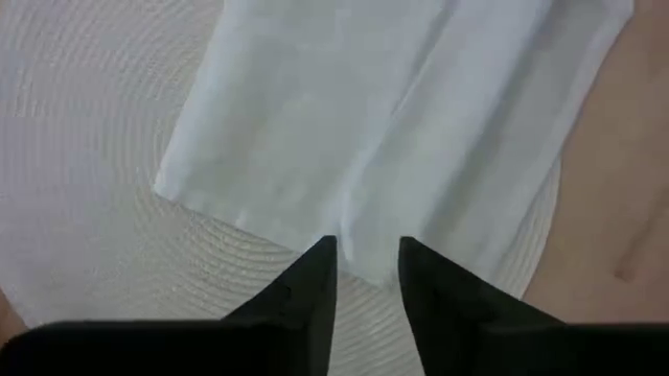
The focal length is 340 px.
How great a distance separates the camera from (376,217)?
0.714ft

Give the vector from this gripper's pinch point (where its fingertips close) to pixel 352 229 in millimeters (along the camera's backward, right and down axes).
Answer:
(-108, 0, 5)

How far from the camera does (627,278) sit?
226 millimetres

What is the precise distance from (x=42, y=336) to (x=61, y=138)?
0.23 metres

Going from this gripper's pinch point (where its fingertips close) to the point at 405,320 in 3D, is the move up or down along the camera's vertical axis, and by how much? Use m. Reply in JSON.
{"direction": "down", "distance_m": 0.066}

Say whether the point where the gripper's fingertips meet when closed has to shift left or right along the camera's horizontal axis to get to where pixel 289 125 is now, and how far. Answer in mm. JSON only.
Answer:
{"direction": "left", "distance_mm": 40}

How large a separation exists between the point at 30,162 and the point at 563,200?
1.122 feet

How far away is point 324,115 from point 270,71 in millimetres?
43

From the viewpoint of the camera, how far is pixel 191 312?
0.22 m

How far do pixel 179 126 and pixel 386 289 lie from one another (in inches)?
6.59

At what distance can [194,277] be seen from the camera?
217mm

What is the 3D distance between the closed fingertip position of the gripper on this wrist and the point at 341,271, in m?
0.11

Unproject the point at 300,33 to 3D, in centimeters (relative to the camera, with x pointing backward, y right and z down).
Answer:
(-20.7, -2.3, -9.7)

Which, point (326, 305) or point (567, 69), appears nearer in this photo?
point (326, 305)

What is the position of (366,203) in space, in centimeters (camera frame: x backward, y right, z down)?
(-21.7, 1.8, 0.8)

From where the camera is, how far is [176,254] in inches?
8.49

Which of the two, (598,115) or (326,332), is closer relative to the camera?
(326,332)

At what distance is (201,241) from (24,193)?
114 mm

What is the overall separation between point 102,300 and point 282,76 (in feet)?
0.60

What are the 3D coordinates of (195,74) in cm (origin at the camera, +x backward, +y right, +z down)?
(-20.9, -8.8, -7.2)

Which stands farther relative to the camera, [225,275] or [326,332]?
[225,275]

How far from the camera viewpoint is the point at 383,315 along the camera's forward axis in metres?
0.22

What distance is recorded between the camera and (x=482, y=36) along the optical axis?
0.694 ft

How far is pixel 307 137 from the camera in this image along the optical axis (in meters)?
0.21

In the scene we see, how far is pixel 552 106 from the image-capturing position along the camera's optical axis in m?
0.22
